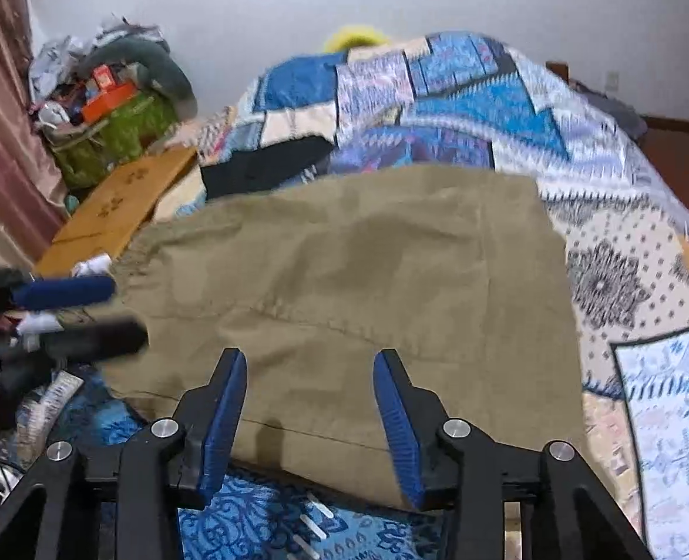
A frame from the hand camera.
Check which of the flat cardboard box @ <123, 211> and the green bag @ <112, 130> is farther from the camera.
It's the green bag.
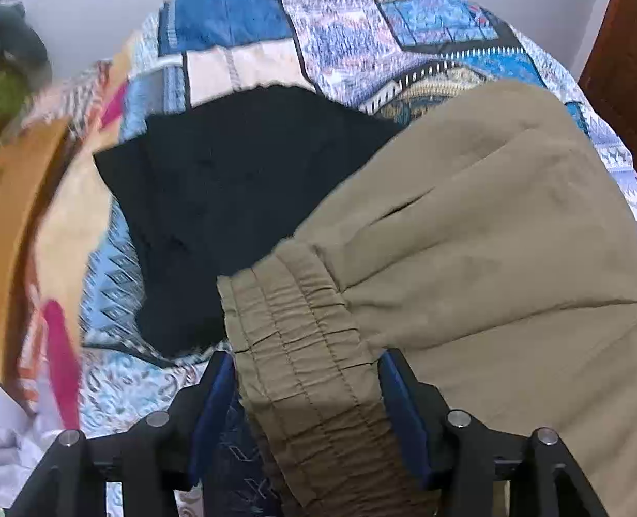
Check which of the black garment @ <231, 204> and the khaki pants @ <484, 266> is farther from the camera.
It's the black garment.
